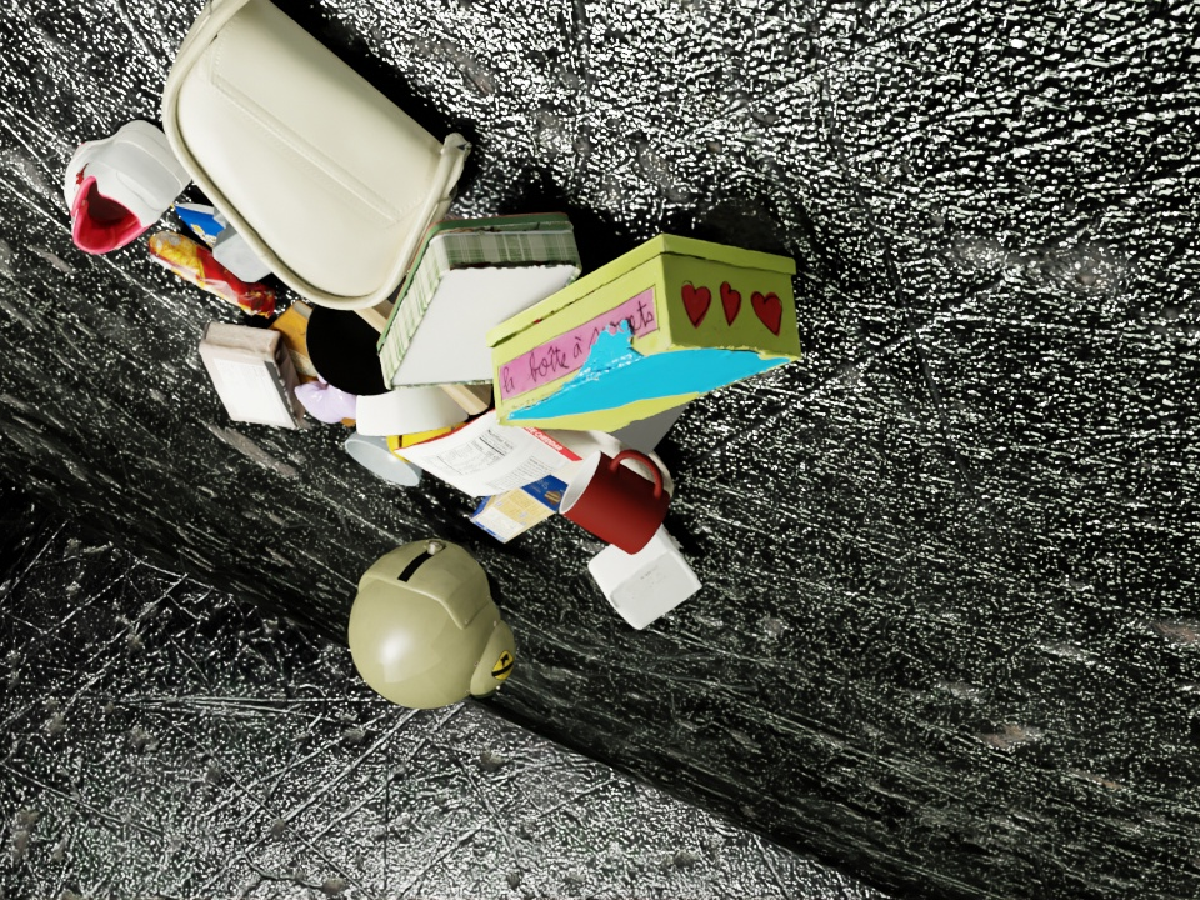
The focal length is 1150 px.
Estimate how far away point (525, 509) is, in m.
1.335
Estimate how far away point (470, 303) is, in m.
0.879
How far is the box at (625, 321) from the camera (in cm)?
82.6
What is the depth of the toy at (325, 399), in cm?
134.1
